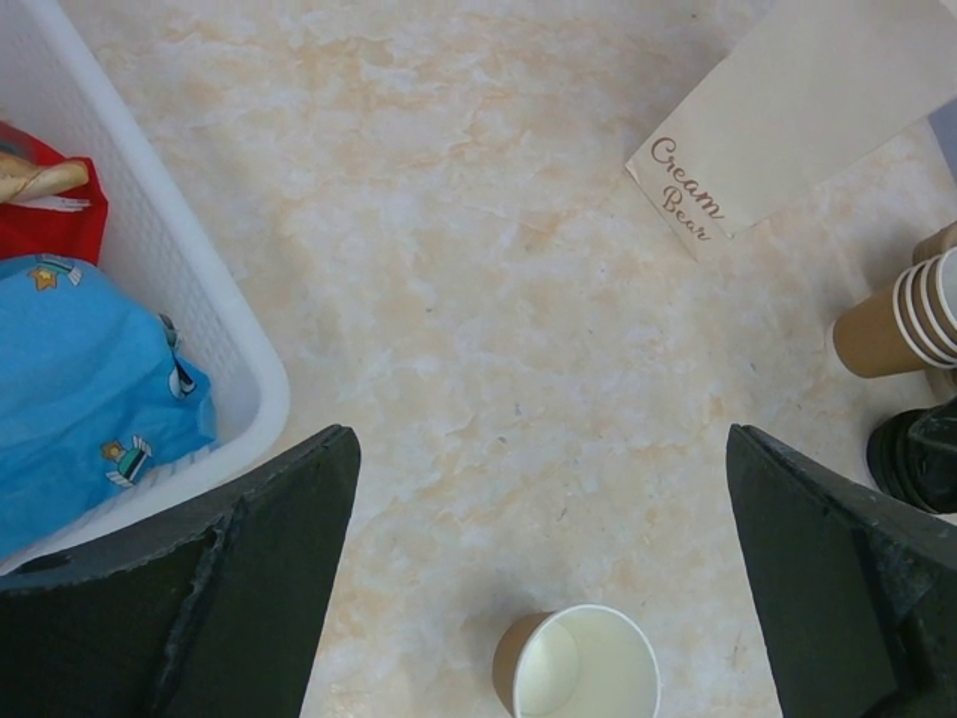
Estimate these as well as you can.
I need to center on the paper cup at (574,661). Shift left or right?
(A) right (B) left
(A) right
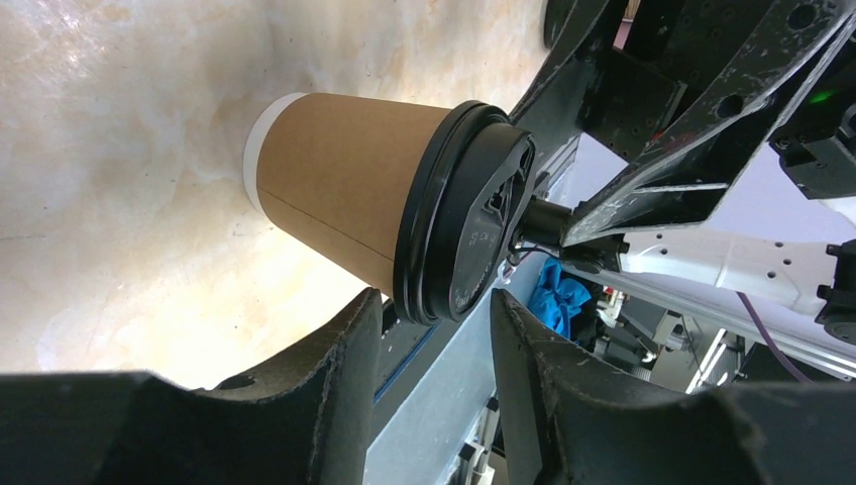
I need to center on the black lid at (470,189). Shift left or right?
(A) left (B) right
(B) right
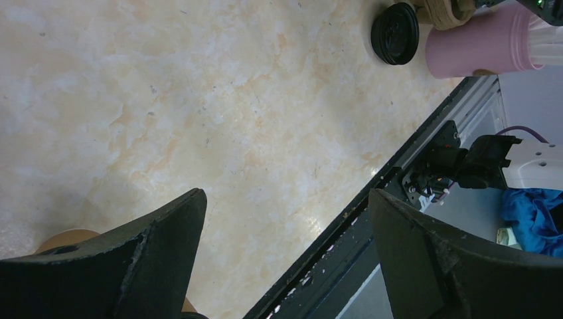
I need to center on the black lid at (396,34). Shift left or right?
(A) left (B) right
(B) right
